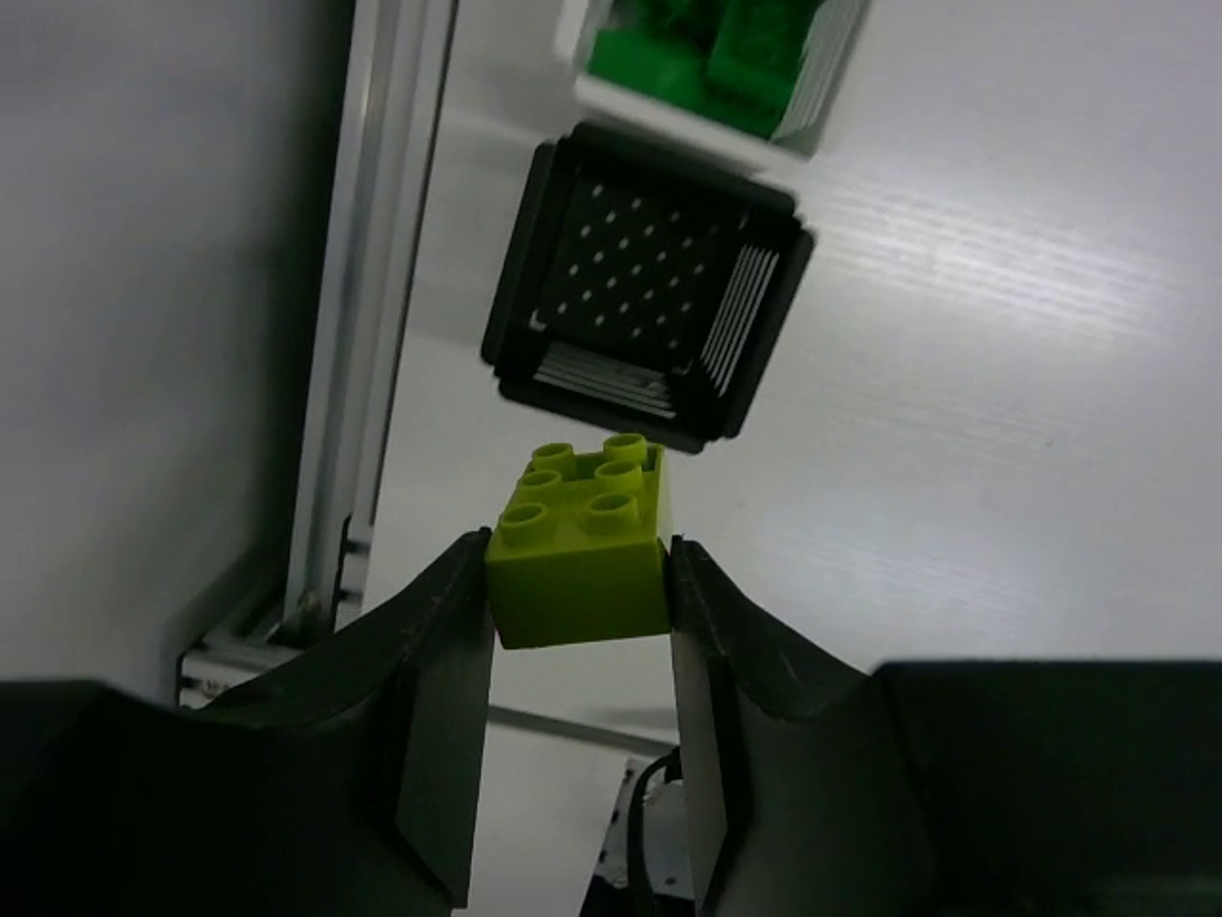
Vertical direction of the yellow-green lego brick at (575,562) from the black container at (655,266) in the frame: down
In camera directions, the white container at (701,142) must be moved to the black container at (655,266) by 0.7 centimeters left, 0.6 centimeters down and 11.3 centimeters forward.
Compared with the white container at (701,142), the yellow-green lego brick at (575,562) is, in distance from the camera, closer.
